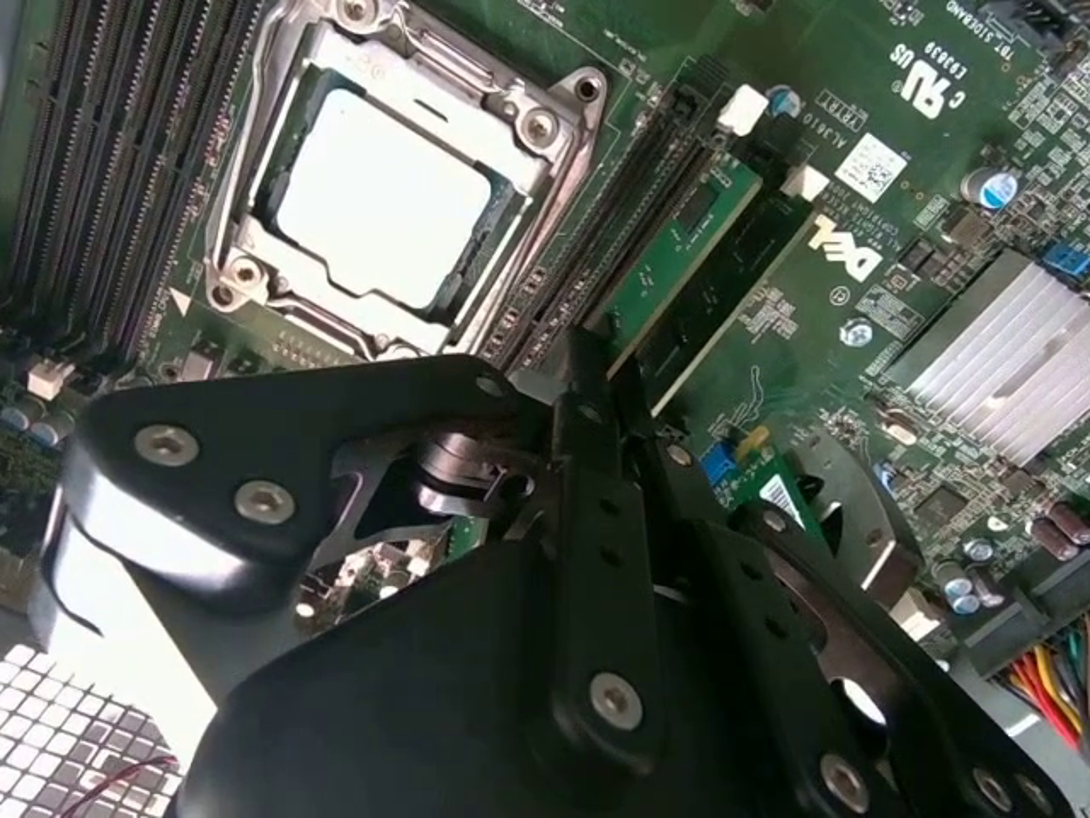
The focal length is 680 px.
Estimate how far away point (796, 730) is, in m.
0.071
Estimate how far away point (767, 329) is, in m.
0.180
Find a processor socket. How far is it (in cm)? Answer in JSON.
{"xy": [406, 171], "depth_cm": 15.9}
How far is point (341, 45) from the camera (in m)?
0.147
